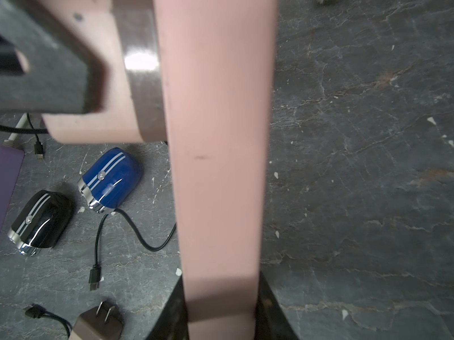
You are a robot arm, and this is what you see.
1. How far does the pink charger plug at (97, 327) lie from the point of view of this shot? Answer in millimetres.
Looks like 185 mm.
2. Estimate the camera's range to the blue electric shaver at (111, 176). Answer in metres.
It's roughly 0.211 m from the lens.
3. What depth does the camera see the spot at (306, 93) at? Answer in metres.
Roughly 0.224 m from the viewpoint.
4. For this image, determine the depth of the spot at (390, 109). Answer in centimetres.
Somewhere near 19.9 cm.
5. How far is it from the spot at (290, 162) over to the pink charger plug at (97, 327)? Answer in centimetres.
Roughly 24.8 cm in a straight line.
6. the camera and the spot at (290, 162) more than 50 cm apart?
Nope.
